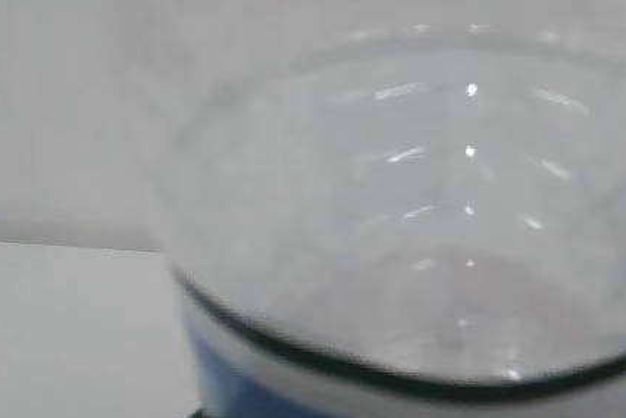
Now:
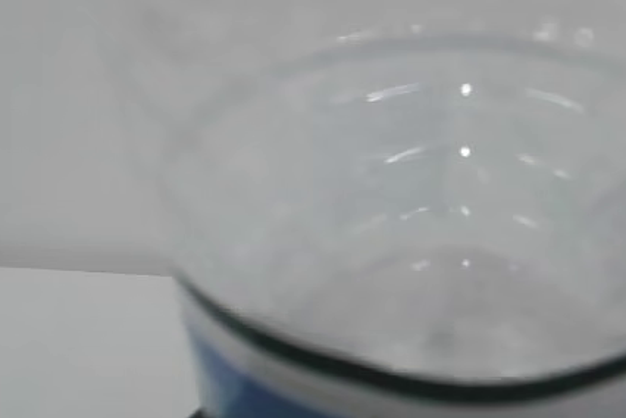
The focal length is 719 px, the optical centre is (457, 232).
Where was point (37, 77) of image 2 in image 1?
[105, 72]
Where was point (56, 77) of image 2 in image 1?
[123, 72]
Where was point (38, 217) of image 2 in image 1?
[106, 201]
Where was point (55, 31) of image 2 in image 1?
[121, 29]
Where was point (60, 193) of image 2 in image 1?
[127, 179]
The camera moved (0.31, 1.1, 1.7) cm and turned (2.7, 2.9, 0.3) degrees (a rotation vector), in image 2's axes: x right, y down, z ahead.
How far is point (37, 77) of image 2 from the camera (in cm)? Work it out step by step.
In image 1: (105, 72)
Lens distortion: small
Without the rotation = (105, 72) rotated by (-2.7, -2.9, -0.3) degrees = (62, 105)
Shift in y = 105 − 77 = 28 px
Pixels from centre = 105 − 232 = -127 px
Depth = (focal length × move down − pixels from centre × move ahead) ÷ shift = (719 × 1.1 − (-127) × 1.7) ÷ 28 = (790.9 − (-215.9)) ÷ 28 = 1006.8 ÷ 28 = 36.0 cm
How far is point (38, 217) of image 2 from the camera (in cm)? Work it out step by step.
In image 1: (106, 201)
Lens distortion: small
Without the rotation = (106, 201) rotated by (-2.7, -2.9, -0.3) degrees = (60, 237)
Shift in x = 60 − 38 = 22 px
Pixels from centre = 60 − 457 = -397 px
Depth = (focal length × move right − pixels from centre × move ahead) ÷ shift = (719 × 0.31 − (-397) × 1.7) ÷ 22 = (222.89 − (-674.9)) ÷ 22 = 897.79 ÷ 22 = 40.8 cm
